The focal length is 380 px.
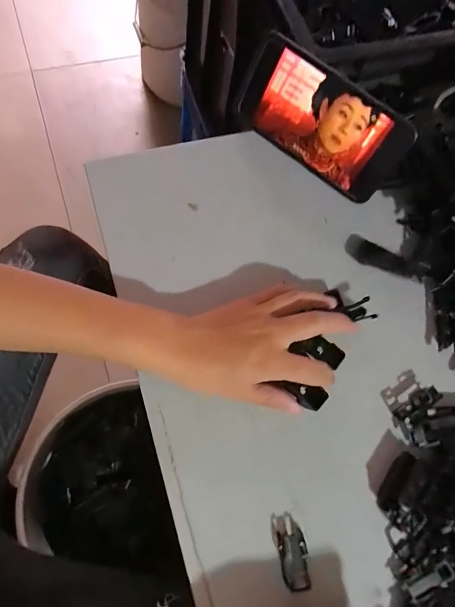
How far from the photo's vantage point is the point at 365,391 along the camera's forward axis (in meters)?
0.343

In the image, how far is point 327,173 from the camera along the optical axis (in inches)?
15.90

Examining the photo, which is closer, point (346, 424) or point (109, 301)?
point (109, 301)

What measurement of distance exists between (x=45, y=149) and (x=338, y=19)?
0.937 meters

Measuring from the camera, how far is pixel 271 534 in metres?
0.295

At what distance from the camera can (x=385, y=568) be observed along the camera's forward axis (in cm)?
30.1

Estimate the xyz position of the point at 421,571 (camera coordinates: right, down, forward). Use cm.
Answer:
(14.8, 20.6, 29.6)

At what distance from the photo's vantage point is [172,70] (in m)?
1.058

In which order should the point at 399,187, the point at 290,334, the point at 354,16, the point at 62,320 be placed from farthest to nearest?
the point at 354,16 → the point at 399,187 → the point at 290,334 → the point at 62,320

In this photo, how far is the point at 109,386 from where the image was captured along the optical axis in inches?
19.94

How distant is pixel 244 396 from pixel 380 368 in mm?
134

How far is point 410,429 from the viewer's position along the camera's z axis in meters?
0.336

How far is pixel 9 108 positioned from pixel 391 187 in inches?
49.06

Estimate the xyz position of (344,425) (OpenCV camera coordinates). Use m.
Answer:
(0.099, 0.105, 0.332)

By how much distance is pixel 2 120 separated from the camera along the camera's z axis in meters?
1.190

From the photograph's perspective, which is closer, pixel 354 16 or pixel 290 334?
pixel 290 334

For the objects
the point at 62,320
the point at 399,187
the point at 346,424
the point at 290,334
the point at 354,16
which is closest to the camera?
the point at 62,320

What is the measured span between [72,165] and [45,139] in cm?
11.8

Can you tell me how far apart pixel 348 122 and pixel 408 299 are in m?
0.173

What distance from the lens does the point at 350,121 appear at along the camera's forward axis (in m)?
0.370

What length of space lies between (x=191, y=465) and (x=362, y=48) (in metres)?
0.402

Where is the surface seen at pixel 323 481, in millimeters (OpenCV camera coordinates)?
(79, 148, 318)

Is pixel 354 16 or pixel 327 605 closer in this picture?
pixel 327 605
